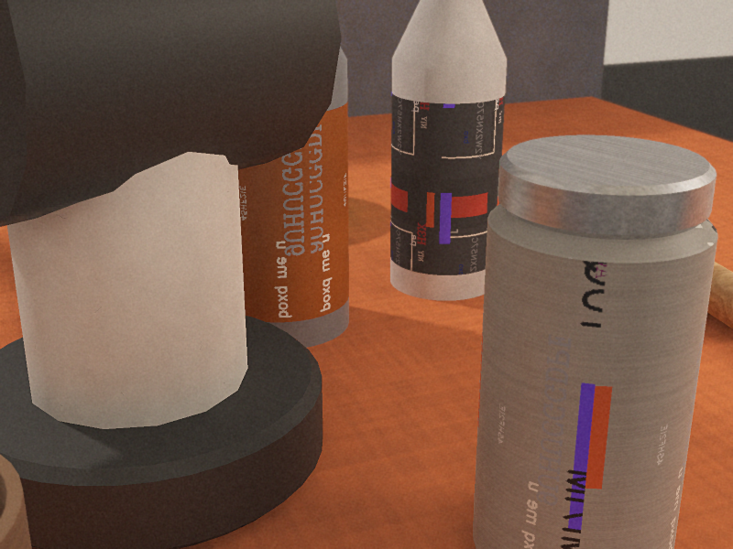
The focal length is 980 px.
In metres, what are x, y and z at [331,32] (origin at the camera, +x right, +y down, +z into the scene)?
(-0.012, -0.083, 0.335)

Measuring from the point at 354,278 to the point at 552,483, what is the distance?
0.29 meters

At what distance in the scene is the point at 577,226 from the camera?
26.2 centimetres

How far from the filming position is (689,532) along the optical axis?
0.35m

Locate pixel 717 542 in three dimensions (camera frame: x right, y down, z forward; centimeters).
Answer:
(12.2, 9.3, 34.1)

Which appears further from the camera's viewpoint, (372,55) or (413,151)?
(372,55)

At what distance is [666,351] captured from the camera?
273 mm

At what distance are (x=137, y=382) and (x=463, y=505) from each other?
12.6 centimetres

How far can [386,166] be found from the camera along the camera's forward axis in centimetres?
80.0

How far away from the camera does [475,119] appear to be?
0.51 m

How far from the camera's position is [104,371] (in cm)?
33.6

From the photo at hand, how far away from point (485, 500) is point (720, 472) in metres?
0.12

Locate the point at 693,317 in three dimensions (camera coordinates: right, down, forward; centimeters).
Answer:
(9.2, 1.2, 27.6)

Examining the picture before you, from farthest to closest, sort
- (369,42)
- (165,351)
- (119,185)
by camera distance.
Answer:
1. (369,42)
2. (165,351)
3. (119,185)

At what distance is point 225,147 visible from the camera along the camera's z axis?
33.2cm

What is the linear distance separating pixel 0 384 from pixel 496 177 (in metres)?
0.28

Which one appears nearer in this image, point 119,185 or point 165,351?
point 119,185

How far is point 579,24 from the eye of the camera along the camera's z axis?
1.03 meters

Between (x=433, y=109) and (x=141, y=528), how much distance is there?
268 millimetres

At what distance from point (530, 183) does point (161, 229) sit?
4.95 inches

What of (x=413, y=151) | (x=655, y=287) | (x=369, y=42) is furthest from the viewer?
(x=369, y=42)

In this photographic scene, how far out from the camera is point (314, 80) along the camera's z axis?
33.9cm
